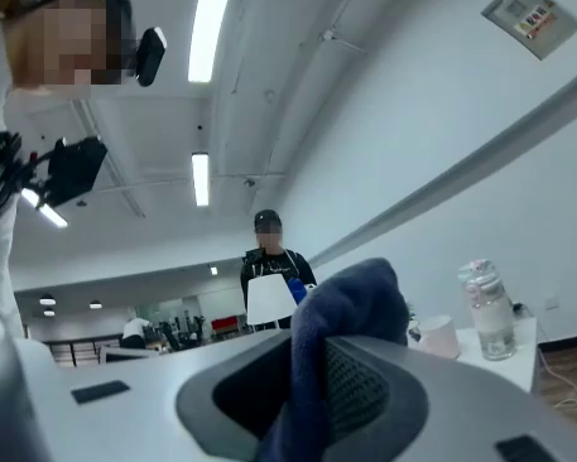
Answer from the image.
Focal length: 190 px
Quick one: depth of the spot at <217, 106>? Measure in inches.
Around 78 in
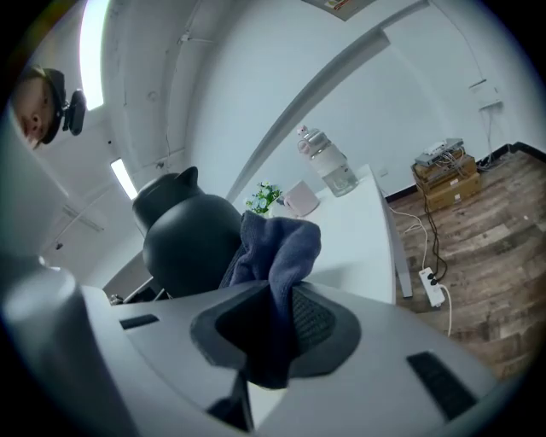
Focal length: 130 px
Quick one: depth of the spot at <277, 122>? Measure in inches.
Around 51 in
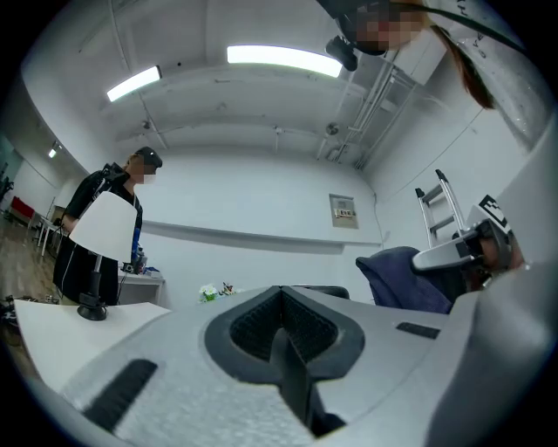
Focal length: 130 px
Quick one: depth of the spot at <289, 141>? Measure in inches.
Around 85 in
